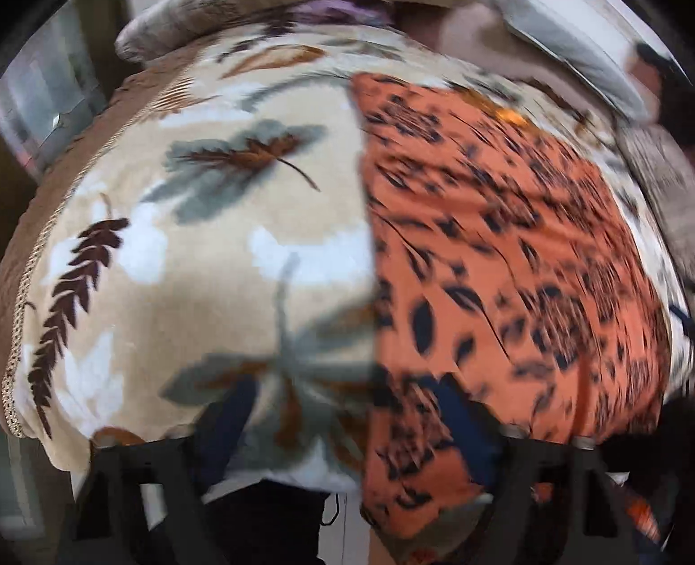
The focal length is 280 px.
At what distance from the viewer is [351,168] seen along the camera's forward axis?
0.209 m

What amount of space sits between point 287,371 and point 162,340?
8.1cm

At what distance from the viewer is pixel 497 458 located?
62 mm

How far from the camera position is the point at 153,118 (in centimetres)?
23.6

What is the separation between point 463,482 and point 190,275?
0.214 metres

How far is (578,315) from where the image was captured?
0.175 m

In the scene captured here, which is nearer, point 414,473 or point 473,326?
point 414,473

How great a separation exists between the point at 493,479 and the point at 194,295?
172 mm

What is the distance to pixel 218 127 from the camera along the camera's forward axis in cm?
22.6

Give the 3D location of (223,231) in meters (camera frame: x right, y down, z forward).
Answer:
(-0.083, -0.035, 0.169)

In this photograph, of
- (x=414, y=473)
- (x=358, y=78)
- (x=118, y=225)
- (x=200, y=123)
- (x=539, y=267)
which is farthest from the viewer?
(x=358, y=78)

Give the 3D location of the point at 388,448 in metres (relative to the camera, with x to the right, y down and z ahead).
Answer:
(0.023, 0.091, 0.131)

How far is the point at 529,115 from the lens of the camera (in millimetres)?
375

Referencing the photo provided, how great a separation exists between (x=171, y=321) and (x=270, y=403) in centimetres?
7.8

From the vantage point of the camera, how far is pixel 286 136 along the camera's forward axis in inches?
8.65

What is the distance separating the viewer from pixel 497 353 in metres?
0.156

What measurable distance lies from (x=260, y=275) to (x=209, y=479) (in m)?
0.118

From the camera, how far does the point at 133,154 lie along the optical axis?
7.83 inches

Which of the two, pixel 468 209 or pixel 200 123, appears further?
pixel 200 123

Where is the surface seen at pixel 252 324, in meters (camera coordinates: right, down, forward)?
(-0.053, 0.023, 0.148)

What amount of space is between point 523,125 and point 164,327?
0.504 metres

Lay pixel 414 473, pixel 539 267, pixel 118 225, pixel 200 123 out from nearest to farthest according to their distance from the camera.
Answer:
pixel 414 473 → pixel 118 225 → pixel 539 267 → pixel 200 123

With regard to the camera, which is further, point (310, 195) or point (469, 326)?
point (310, 195)
